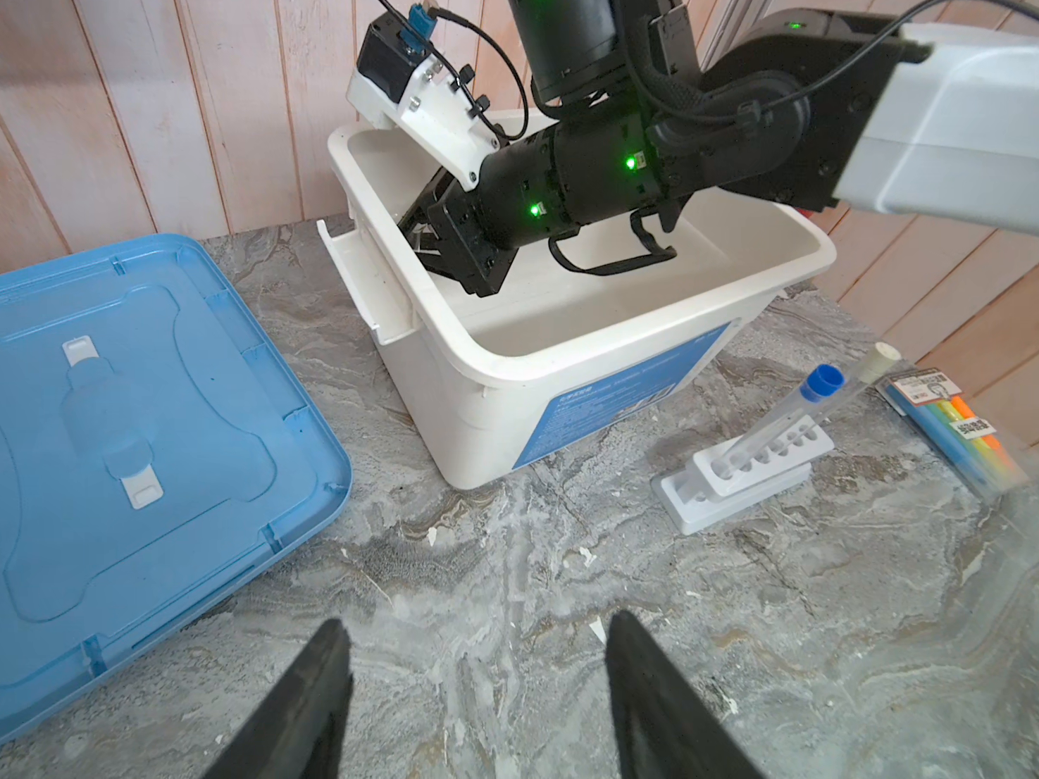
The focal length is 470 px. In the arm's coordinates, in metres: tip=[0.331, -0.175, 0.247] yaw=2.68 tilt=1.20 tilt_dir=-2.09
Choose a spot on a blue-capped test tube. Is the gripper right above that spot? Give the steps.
Blue-capped test tube: pixel (821, 380)
Going straight down, the gripper lands at: (411, 762)
Gap right in the picture ≈ 0.217 m
Gap up in the picture ≈ 0.152 m
Picture right, in the arm's axes = (cos(yaw), sin(yaw)) = (cos(2.68), sin(2.68)) = (-0.895, 0.445)
Picture up, in the arm's axes = (-sin(yaw), cos(yaw)) = (-0.445, -0.895)
Move = gap right * picture right + gap up * picture up = 0.217 * (-0.895, 0.445) + 0.152 * (-0.445, -0.895) = (-0.262, -0.039) m
New position = tip + move = (0.331, -0.175) + (-0.262, -0.039) = (0.069, -0.214) m
Distance to move = sqrt((-0.262)^2 + (-0.039)^2) = 0.265 m
Lined up (within 0.02 m)? 0.265 >= 0.02, so no
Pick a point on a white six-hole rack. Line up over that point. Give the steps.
White six-hole rack: pixel (744, 468)
Going straight down, the gripper lands at: (411, 762)
Gap right in the picture ≈ 0.245 m
Gap up in the picture ≈ 0.167 m
Picture right, in the arm's axes = (cos(yaw), sin(yaw)) = (cos(2.68), sin(2.68)) = (-0.895, 0.445)
Picture up, in the arm's axes = (-sin(yaw), cos(yaw)) = (-0.445, -0.895)
Move = gap right * picture right + gap up * picture up = 0.245 * (-0.895, 0.445) + 0.167 * (-0.445, -0.895) = (-0.294, -0.040) m
New position = tip + move = (0.331, -0.175) + (-0.294, -0.040) = (0.037, -0.215) m
Distance to move = sqrt((-0.294)^2 + (-0.040)^2) = 0.297 m
Already lined up (within 0.02 m)? 0.297 >= 0.02, so no
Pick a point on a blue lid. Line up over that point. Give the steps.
Blue lid: pixel (71, 447)
Going straight down, the gripper lands at: (411, 762)
Gap right in the picture ≈ -0.253 m
Gap up in the picture ≈ 0.165 m
Picture right, in the arm's axes = (cos(yaw), sin(yaw)) = (cos(2.68), sin(2.68)) = (-0.895, 0.445)
Picture up, in the arm's axes = (-sin(yaw), cos(yaw)) = (-0.445, -0.895)
Move = gap right * picture right + gap up * picture up = -0.253 * (-0.895, 0.445) + 0.165 * (-0.445, -0.895) = (0.153, -0.260) m
New position = tip + move = (0.331, -0.175) + (0.153, -0.260) = (0.484, -0.435) m
Distance to move = sqrt(0.153^2 + (-0.260)^2) = 0.302 m
Already lined up (within 0.02 m)? 0.302 >= 0.02, so no
